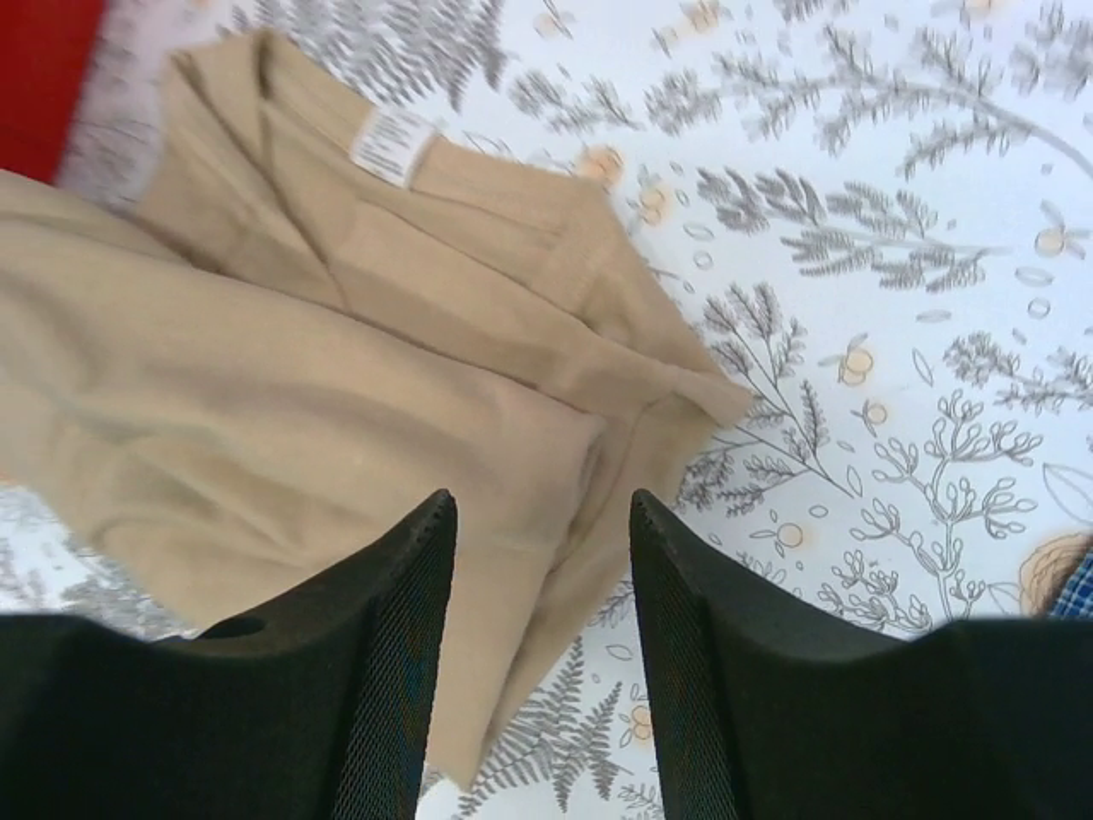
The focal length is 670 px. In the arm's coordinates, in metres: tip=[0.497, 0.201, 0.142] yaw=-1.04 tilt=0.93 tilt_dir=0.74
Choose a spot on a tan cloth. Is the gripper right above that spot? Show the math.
Tan cloth: pixel (233, 397)
Spot straight below the gripper: (622, 476)
Offset right in the image ≈ -0.133 m
Offset up in the image ≈ 0.030 m
Image right, in the arm's axes = (cos(yaw), sin(yaw)) = (cos(-1.04), sin(-1.04)) = (0.506, -0.862)
Image up, in the arm's axes = (-sin(yaw), cos(yaw)) = (0.862, 0.506)
Move = offset right · image right + offset up · image up = -0.133 · (0.506, -0.862) + 0.030 · (0.862, 0.506) = (-0.041, 0.130) m
Target = tip + move = (0.497, 0.201) + (-0.041, 0.130) = (0.456, 0.331) m
Length of the move = √((-0.041)² + 0.130²) = 0.136 m
Lined up (within 0.02 m)? 0.136 ≥ 0.02, so no
